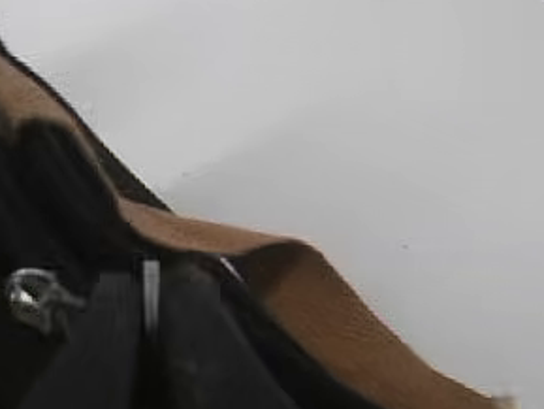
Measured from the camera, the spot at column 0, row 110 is 18 cm away.
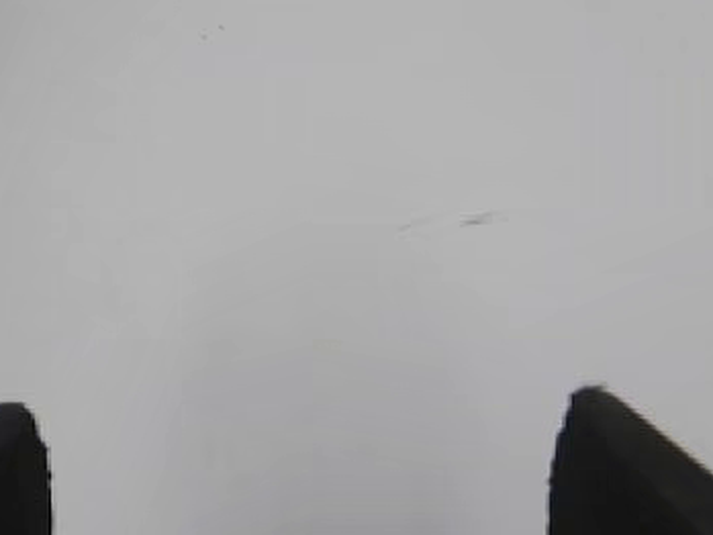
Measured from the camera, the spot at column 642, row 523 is 10 cm away.
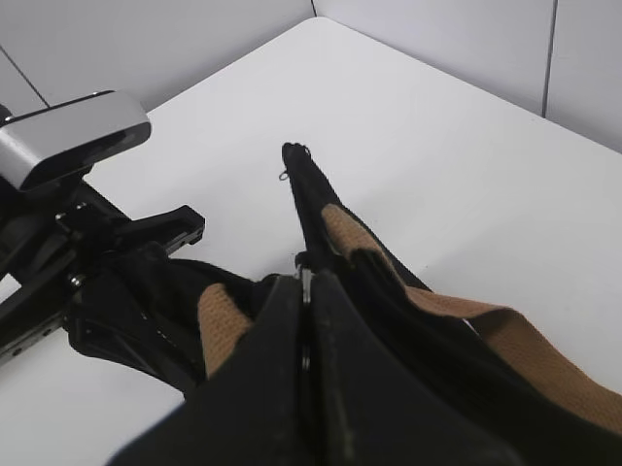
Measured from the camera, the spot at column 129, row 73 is 69 cm away.
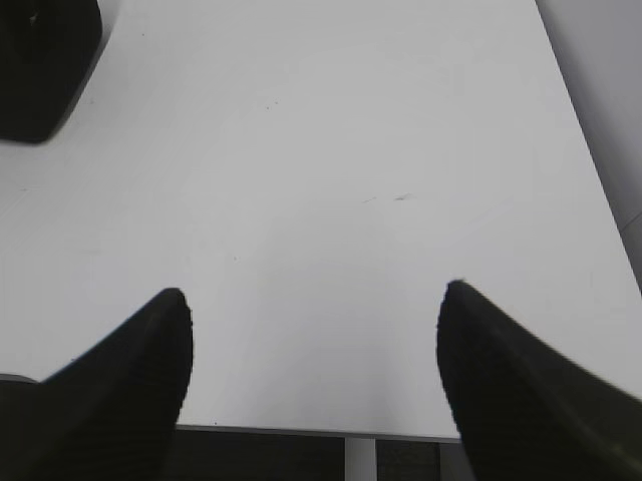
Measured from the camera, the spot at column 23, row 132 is 40 cm away.
